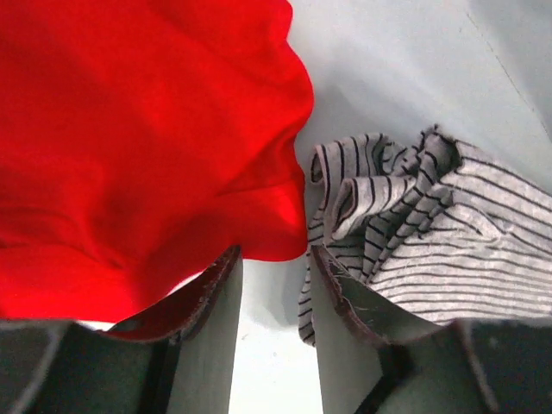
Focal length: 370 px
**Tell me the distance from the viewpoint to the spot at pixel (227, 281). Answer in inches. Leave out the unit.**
4.2

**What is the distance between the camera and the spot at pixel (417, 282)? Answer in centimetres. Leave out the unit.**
16.4

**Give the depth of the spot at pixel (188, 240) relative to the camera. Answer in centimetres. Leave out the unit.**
13.9

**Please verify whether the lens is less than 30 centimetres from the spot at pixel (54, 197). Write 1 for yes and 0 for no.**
1

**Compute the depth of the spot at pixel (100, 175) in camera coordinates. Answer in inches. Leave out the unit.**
4.7

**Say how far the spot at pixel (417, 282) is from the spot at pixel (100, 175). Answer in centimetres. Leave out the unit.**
13.5

